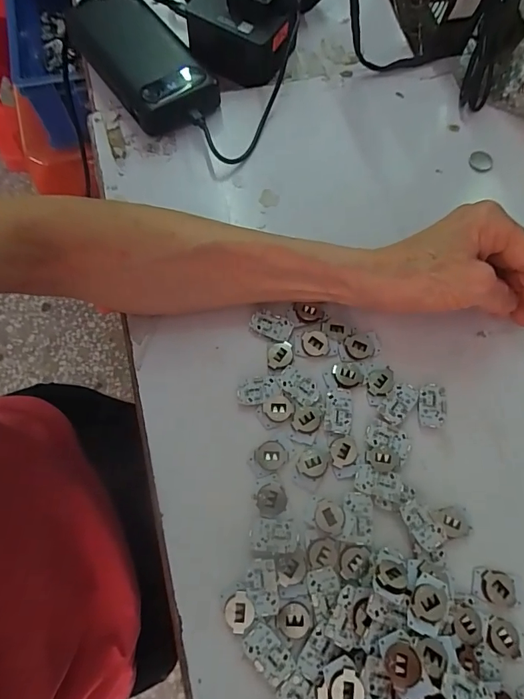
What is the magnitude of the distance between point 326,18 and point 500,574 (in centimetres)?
50.2

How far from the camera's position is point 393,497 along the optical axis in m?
0.268

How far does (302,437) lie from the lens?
0.927 ft

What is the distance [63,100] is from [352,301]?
23.64 inches

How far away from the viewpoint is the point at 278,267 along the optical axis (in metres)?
0.282

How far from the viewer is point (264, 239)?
0.283 meters

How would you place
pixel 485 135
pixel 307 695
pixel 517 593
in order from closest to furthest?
pixel 307 695 < pixel 517 593 < pixel 485 135

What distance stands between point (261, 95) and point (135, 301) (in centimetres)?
22.8

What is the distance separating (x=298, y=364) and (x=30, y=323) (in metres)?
1.089

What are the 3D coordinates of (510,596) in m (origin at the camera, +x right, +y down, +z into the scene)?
(0.145, 0.144, 0.253)

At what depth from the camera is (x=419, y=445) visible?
28.1 centimetres

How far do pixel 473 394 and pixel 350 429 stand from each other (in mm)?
90

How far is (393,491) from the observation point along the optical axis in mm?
269

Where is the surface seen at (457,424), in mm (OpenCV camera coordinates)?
(130, 50, 288)

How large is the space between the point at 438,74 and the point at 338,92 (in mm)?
100

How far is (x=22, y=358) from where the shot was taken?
1.139 m

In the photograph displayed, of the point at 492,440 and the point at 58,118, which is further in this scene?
the point at 58,118

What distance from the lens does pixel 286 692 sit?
23.5cm

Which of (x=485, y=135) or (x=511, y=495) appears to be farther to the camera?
(x=485, y=135)

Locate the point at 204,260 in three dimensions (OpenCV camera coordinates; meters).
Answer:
(-0.036, -0.057, 0.279)

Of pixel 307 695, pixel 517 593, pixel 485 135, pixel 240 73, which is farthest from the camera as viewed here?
pixel 240 73

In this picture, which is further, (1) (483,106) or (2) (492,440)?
(1) (483,106)

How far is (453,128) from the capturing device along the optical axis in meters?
0.383
